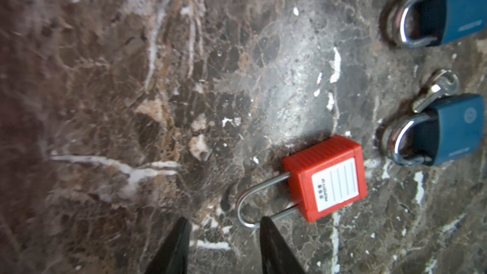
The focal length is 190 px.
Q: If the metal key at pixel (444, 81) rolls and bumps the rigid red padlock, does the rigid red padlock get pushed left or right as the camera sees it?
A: Left.
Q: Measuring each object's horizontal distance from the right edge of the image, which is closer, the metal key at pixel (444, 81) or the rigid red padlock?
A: The metal key.
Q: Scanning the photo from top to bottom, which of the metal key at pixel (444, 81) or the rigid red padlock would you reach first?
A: The metal key.
